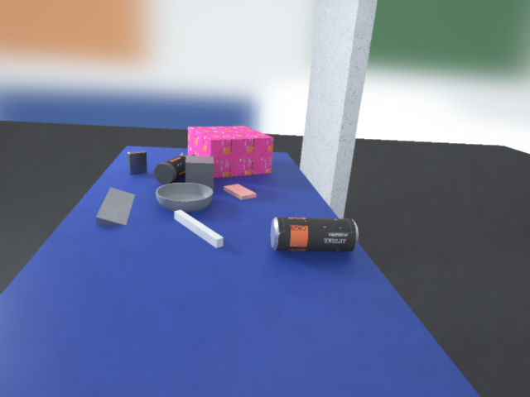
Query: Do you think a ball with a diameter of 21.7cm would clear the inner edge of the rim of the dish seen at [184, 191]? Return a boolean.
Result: false
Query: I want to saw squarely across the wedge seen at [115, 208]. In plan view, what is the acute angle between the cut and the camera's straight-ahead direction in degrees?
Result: 78 deg
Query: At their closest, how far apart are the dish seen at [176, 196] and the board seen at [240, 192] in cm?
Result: 6.2cm
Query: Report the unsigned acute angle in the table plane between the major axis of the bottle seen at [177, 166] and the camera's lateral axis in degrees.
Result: 73 deg
